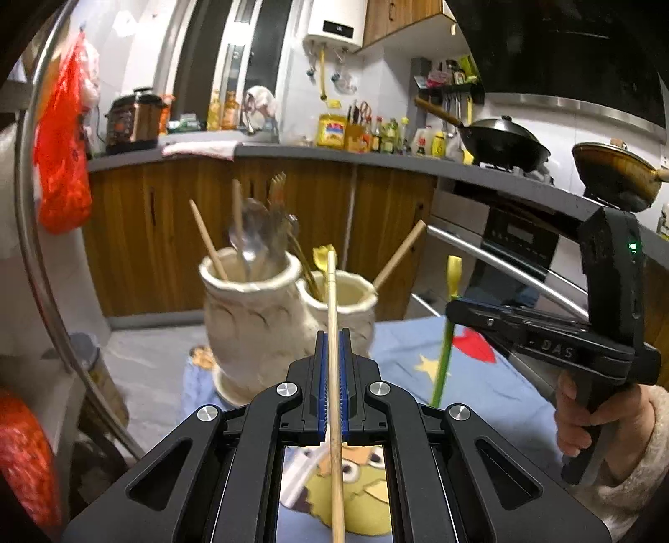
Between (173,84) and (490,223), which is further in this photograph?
(173,84)

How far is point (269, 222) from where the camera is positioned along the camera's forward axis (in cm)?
22.5

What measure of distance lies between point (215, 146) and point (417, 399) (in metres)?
0.937

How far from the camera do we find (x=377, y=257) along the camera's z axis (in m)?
0.970

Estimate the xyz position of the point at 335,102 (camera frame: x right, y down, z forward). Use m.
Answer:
(-0.001, -0.989, 1.222)

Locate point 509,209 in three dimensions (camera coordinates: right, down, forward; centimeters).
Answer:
(40.5, -15.7, 48.5)

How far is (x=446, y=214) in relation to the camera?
63.8 cm

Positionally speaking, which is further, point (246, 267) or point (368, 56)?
point (368, 56)

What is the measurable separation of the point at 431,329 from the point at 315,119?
140.9cm

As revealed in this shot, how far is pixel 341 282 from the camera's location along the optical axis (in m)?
0.288

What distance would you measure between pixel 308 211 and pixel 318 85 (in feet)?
3.021

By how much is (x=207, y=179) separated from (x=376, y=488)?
99.6cm

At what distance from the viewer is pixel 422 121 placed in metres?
1.273

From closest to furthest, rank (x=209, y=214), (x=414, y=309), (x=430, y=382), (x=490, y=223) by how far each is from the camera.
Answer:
1. (x=430, y=382)
2. (x=490, y=223)
3. (x=414, y=309)
4. (x=209, y=214)

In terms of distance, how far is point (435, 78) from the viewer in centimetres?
101.0

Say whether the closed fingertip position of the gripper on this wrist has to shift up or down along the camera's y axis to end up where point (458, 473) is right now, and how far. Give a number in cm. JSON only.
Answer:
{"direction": "down", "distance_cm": 1.6}

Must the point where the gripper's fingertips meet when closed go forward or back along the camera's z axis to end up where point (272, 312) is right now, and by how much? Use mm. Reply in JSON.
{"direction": "forward", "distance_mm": 59}

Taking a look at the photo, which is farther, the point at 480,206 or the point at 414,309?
the point at 414,309

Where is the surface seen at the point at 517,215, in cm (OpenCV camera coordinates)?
(39.9, -13.3, 45.0)

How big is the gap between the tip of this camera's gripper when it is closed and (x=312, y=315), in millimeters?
101

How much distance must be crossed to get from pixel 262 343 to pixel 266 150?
2.819 feet

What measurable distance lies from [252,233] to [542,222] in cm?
57.2

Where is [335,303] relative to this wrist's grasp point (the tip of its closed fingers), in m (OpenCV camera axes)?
(0.000, -0.020, 0.015)

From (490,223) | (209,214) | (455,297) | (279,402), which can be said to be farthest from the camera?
(209,214)

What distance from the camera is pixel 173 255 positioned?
2.912 ft

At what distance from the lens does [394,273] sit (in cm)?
88.0

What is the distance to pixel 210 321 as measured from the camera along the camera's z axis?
0.188 meters
